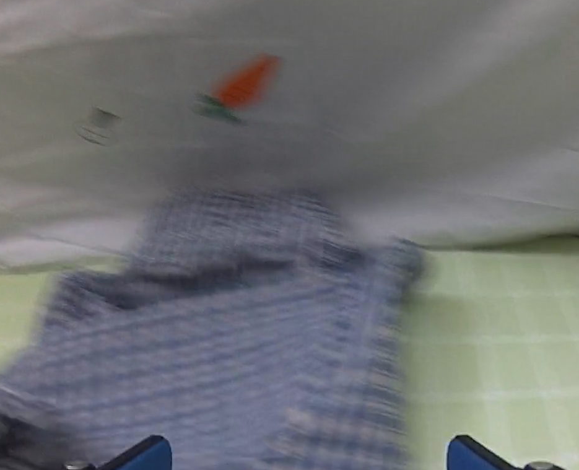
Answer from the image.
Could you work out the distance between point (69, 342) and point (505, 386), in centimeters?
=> 27.1 cm.
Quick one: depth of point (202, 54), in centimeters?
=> 29.6 cm.
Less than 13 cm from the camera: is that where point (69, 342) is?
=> No.
